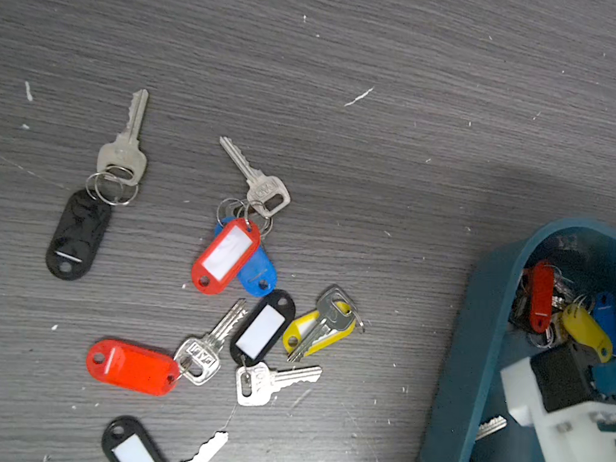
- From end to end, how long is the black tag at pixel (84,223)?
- 4.5 cm
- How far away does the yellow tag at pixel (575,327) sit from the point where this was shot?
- 28.9 cm
